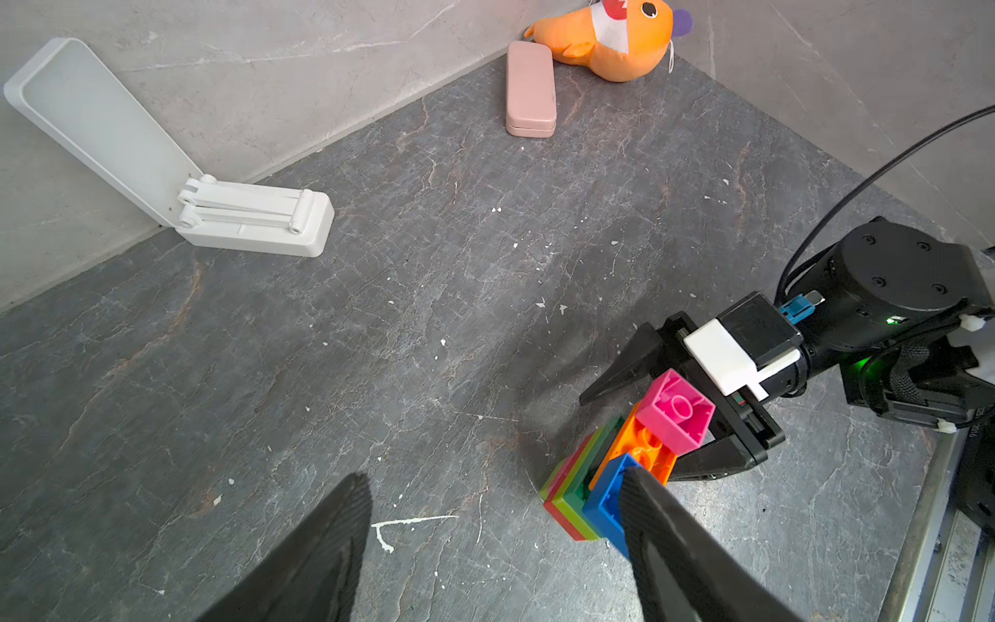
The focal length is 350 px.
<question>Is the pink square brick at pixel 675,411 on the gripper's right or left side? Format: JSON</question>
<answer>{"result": "right"}</answer>
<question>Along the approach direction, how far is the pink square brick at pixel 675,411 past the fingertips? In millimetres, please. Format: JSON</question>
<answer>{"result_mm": 90}</answer>
